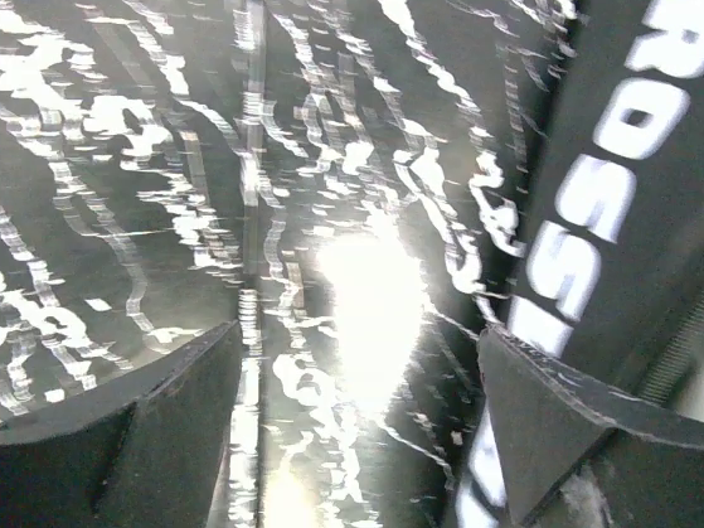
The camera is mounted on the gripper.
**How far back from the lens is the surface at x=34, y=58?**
It's 0.291 m away.

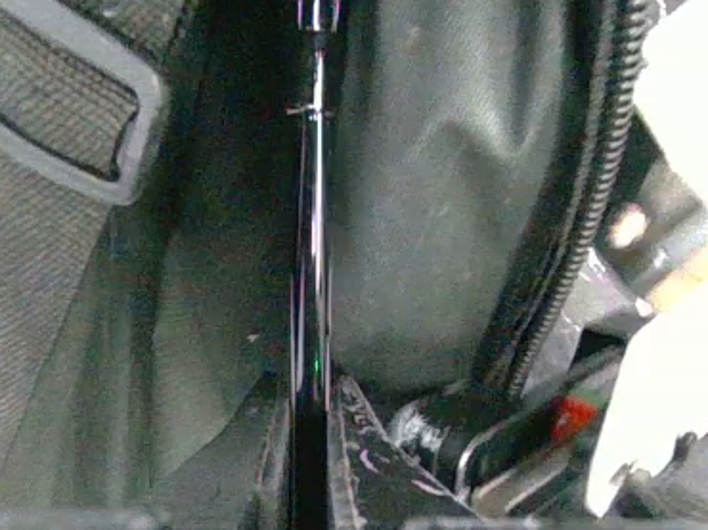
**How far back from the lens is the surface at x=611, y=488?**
It's 0.129 m away.

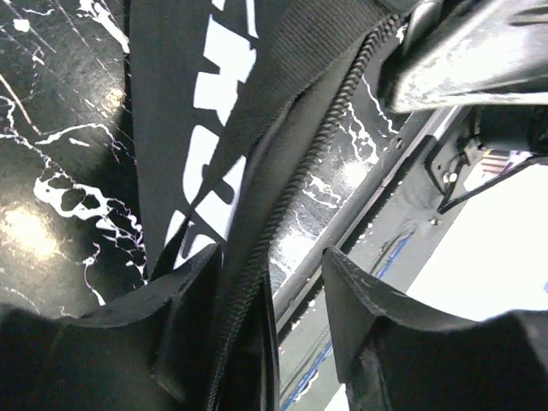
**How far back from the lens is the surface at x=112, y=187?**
It's 0.218 m away.

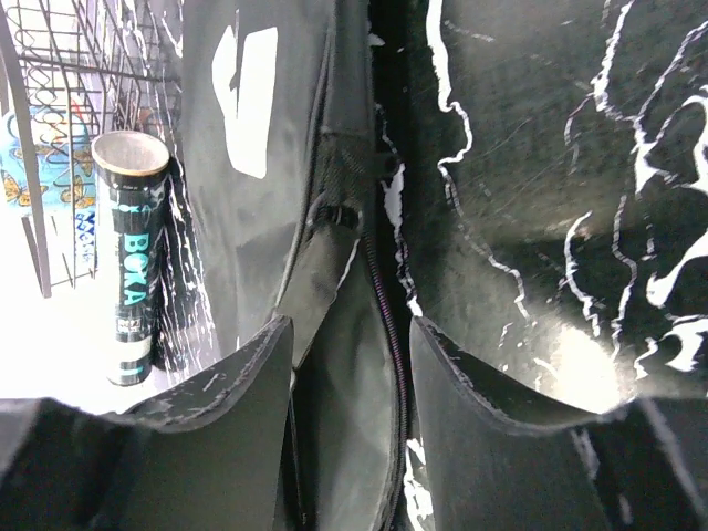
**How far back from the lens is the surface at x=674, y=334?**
It's 0.124 m away.

